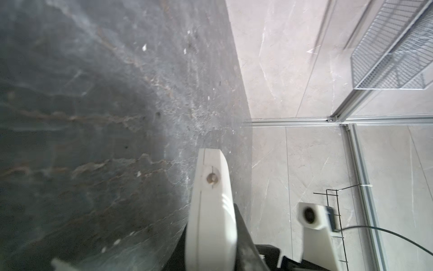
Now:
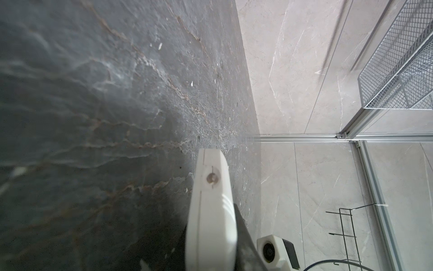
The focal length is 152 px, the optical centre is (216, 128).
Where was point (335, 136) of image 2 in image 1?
[326, 120]
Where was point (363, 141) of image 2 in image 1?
[353, 125]
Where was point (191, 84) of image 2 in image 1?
[144, 48]
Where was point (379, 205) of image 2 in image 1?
[364, 186]
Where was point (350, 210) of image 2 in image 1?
[336, 191]
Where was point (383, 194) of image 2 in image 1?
[368, 175]
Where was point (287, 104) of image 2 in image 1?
[279, 86]
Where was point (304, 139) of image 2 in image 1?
[295, 123]
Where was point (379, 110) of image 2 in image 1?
[371, 92]
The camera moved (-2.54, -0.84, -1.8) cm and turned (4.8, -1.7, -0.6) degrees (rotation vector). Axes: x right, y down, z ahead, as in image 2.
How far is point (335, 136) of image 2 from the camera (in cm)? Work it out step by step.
Same point in image 1: (326, 120)
Lens distortion: small
With the camera's turn undone = (326, 120) rotated by (-4.8, 1.7, 0.6) degrees = (333, 134)
Disparity in x = 333 - 335 = -2 px, too small to triangulate
Depth ~ 77.3 cm
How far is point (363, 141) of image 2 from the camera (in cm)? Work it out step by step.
Same point in image 1: (353, 125)
Lens distortion: small
With the camera's turn undone = (353, 125) rotated by (-4.8, 1.7, 0.6) degrees = (362, 139)
Disparity in y = 139 - 141 = -2 px, too small to triangulate
Depth ~ 73.0 cm
